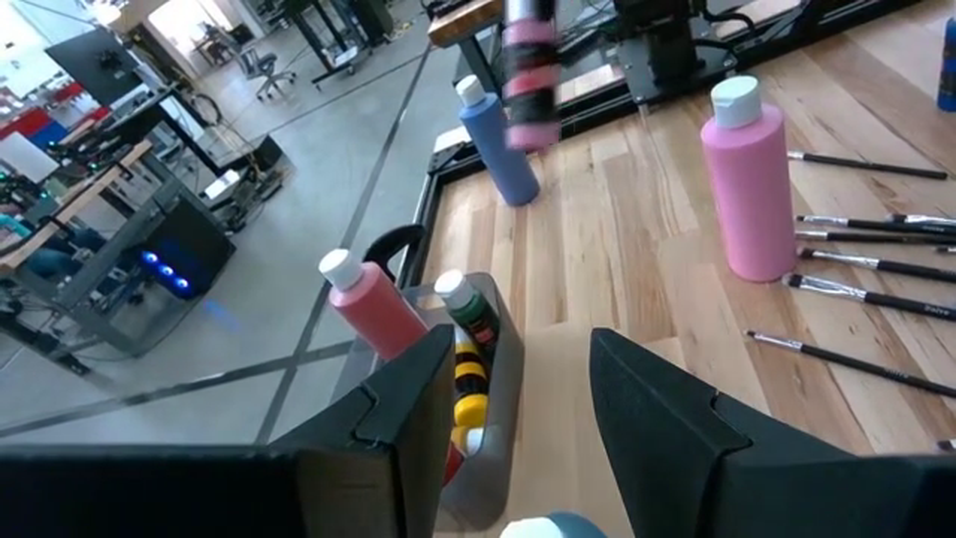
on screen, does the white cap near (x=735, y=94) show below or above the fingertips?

Above.

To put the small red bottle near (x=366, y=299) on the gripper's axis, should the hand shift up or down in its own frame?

Down.

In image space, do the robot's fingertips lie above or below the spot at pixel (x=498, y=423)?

Above.

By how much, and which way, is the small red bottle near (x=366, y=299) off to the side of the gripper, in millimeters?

Left by 104 millimeters.

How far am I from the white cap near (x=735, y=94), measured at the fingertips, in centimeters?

27.5 centimeters.

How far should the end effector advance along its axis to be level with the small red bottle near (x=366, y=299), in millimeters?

264 millimeters.

